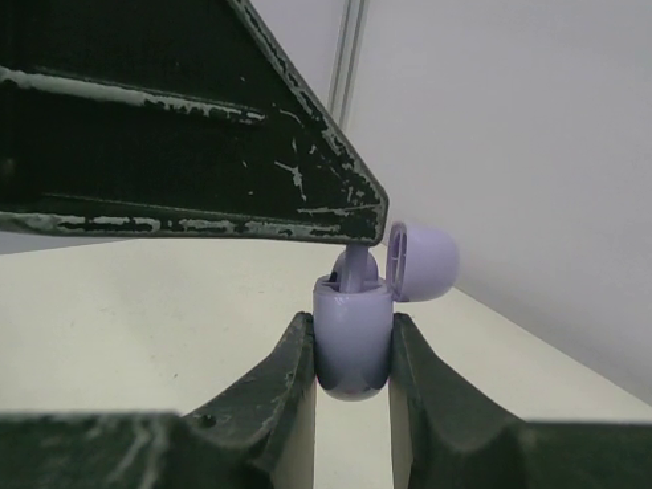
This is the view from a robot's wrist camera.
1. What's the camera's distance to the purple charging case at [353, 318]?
Depth: 4.7 inches.
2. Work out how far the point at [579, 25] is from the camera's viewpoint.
About 23.1 inches.
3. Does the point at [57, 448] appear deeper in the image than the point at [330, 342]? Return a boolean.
false
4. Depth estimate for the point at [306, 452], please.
4.2 inches from the camera.
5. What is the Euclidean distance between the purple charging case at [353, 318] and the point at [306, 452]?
1.2 inches or so.
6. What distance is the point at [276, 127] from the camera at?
4.1 inches or so.
